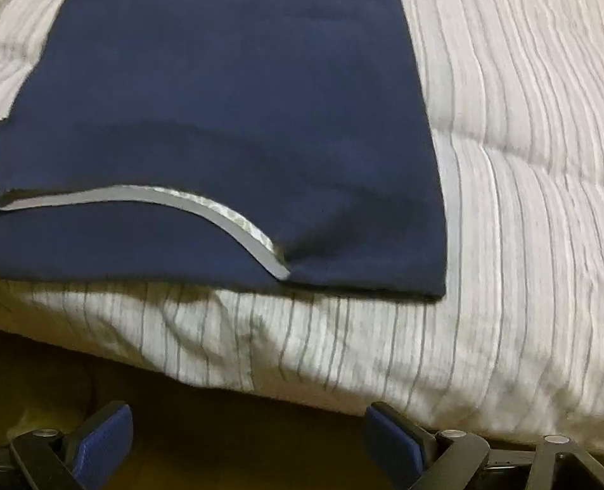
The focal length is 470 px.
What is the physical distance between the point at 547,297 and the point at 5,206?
381 millimetres

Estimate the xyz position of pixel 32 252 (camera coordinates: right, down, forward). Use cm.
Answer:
(-17.0, 0.1, 26.5)

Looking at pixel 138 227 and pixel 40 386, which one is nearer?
pixel 138 227

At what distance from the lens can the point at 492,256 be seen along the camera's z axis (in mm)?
311

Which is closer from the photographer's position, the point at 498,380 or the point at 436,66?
the point at 498,380

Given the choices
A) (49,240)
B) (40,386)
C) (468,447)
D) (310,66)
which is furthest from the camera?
(40,386)

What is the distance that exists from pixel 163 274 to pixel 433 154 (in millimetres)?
203

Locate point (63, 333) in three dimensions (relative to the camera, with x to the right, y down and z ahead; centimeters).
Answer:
(-17.0, 6.2, 30.2)

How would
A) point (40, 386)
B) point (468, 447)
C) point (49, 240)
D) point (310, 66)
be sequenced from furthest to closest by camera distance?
point (40, 386), point (310, 66), point (49, 240), point (468, 447)

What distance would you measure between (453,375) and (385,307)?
0.211 feet

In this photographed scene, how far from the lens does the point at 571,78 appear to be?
41.6 cm

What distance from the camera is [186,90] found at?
0.324 meters

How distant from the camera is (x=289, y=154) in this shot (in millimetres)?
313

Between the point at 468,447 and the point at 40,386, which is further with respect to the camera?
the point at 40,386

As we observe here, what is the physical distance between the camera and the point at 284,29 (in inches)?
13.84

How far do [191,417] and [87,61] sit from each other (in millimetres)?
522

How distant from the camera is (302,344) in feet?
0.944

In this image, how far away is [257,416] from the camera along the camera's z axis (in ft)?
2.203

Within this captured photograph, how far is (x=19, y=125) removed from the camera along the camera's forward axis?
0.970 ft

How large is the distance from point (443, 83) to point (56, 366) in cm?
64.1

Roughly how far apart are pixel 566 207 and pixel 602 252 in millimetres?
47

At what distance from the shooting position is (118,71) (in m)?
0.326

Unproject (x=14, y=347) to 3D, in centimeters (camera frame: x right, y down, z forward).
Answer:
(-44.9, 15.5, 62.9)
